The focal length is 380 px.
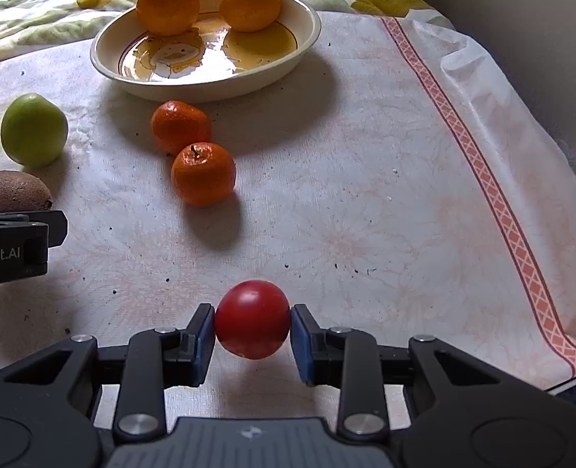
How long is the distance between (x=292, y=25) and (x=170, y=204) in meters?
0.22

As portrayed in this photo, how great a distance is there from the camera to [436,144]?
26.1 cm

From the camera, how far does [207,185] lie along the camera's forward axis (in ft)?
0.67

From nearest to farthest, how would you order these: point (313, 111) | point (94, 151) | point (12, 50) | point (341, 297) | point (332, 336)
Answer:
1. point (332, 336)
2. point (341, 297)
3. point (94, 151)
4. point (313, 111)
5. point (12, 50)

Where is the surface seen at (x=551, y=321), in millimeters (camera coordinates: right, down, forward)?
(157, 52, 184)

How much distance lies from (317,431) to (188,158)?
0.17 meters

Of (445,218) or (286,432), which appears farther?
(445,218)

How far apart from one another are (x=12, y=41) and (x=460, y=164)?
98.7 cm

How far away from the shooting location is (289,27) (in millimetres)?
329

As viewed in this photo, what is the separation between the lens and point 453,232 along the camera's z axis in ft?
0.72

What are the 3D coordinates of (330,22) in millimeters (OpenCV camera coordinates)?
(50, -224, 364)

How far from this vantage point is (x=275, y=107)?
0.28 m

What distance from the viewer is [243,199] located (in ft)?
0.75

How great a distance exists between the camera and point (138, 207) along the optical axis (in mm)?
221

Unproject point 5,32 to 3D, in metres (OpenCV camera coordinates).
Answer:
(-0.755, -0.553, 0.722)

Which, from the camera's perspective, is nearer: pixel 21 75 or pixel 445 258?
pixel 445 258

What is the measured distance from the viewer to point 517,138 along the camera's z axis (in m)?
0.23

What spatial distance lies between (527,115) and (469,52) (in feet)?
0.42

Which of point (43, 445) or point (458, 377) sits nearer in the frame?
point (43, 445)

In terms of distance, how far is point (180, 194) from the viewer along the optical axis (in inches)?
8.28

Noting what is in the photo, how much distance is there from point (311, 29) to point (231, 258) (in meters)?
0.21

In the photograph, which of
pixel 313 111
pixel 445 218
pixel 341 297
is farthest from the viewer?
pixel 313 111

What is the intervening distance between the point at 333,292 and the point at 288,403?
0.06 metres
